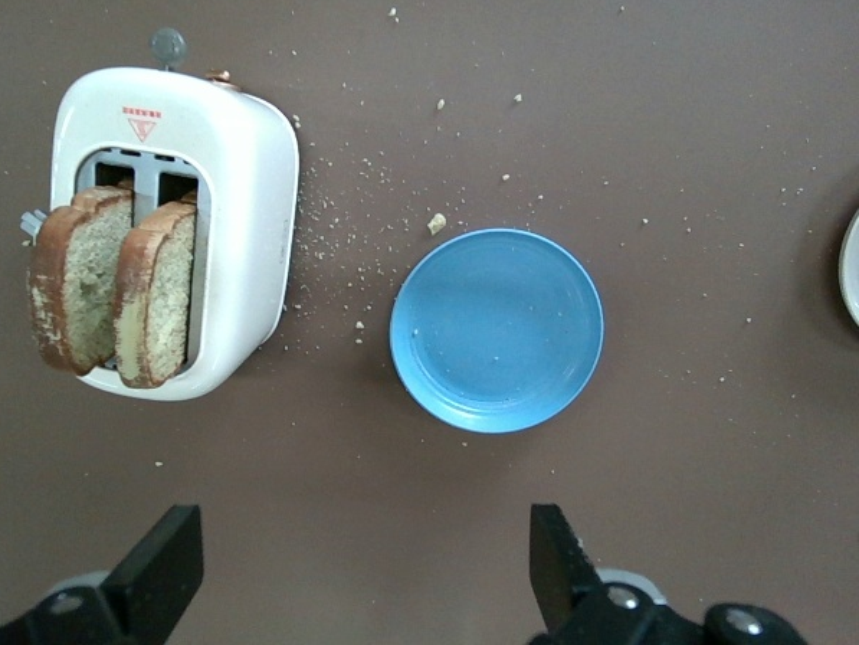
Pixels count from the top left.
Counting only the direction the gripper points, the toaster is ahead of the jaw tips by 19 cm.
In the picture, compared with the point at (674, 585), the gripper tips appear higher.
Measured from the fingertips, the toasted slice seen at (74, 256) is 24 cm away.
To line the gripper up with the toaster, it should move 13 cm to the left and 15 cm up.
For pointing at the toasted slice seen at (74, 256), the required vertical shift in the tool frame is up.
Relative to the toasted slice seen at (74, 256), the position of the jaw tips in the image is lower.
